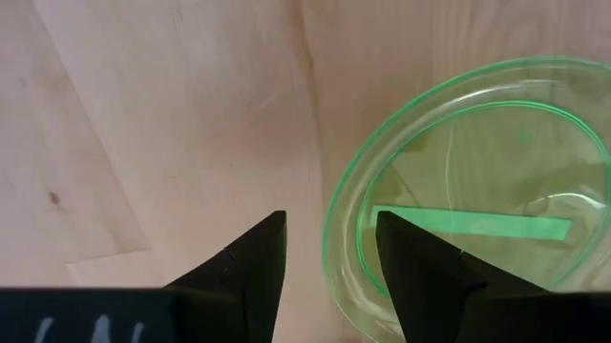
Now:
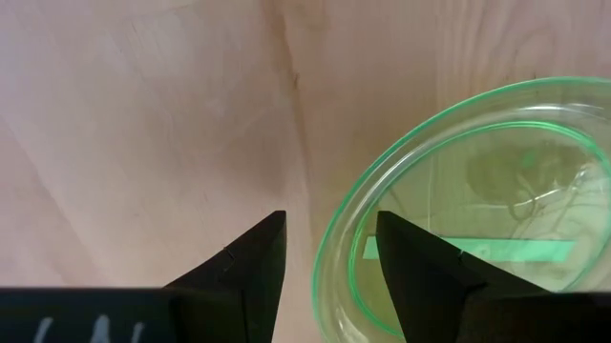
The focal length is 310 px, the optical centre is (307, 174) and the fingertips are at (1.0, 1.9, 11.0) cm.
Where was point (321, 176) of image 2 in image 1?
[330, 147]
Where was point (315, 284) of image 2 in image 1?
[324, 251]
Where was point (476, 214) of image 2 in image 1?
[475, 190]
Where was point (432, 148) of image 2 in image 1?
[427, 126]
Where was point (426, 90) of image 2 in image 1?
[422, 71]
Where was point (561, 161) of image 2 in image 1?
[555, 141]
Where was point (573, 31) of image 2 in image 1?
[559, 19]
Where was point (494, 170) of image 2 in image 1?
[490, 147]
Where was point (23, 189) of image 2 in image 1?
[87, 150]
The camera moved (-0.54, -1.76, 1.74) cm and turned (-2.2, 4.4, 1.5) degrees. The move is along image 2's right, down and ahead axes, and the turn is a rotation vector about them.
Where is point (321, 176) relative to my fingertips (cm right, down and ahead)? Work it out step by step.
Match in image 1: (330, 147)
Lens distortion: small
Corrected for the turn = (330, 147) rotated by (2.2, -4.4, -1.5) degrees = (305, 135)
Disparity in y = 135 - 176 = -41 px
Pixels from centre = 135 - 174 = -39 px
Depth = (focal length * move down - pixels from centre * move ahead) / disparity = (310 * (-1.76) - (-39) * 1.74) / (-41) = (-545.6 - (-67.86)) / (-41) = -477.74 / (-41) = 11.7 cm
Right of the camera = (x - centre x) * depth / focal length = (321 - 307) * 11.7 / 310 = 0.5 cm
Down from the camera = (y - centre y) * depth / focal length = (176 - 174) * 11.7 / 310 = 0.1 cm
Offset = (right, down, depth) - fingertips = (0.5, 0.1, 11.7) - (1.0, 1.9, 11.0) = (-0.5, -1.8, 0.7) cm
Between the fingers? maybe
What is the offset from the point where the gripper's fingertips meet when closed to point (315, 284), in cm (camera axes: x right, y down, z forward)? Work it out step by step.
Match in image 1: (324, 251)
Lens distortion: small
Corrected for the turn = (324, 251) rotated by (2.2, -4.4, -1.5) degrees = (302, 238)
Disparity in y = 238 - 284 = -46 px
Pixels from centre = 238 - 174 = 64 px
Depth = (focal length * move down - pixels from centre * move ahead) / disparity = (310 * (-1.76) - 64 * 1.74) / (-46) = (-545.6 - 111.36) / (-46) = -656.96 / (-46) = 14.3 cm
Right of the camera = (x - centre x) * depth / focal length = (315 - 307) * 14.3 / 310 = 0.4 cm
Down from the camera = (y - centre y) * depth / focal length = (284 - 174) * 14.3 / 310 = 5.1 cm
Offset = (right, down, depth) - fingertips = (0.4, 5.1, 14.3) - (1.0, 1.9, 11.0) = (-0.6, 3.2, 3.3) cm
Between the fingers? no
